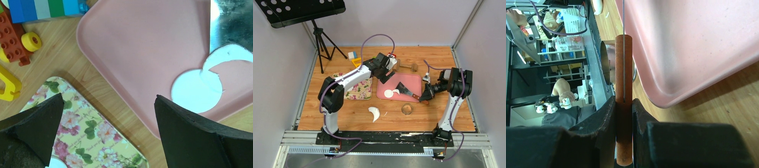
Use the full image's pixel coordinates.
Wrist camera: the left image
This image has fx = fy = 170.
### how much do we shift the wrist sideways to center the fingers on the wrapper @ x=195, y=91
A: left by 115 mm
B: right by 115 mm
B: right by 115 mm

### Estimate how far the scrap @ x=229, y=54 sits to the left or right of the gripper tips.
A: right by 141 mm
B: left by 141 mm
A: right by 141 mm

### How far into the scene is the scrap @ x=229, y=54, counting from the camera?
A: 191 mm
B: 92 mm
A: 191 mm

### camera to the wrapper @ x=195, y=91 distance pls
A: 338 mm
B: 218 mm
B: 218 mm

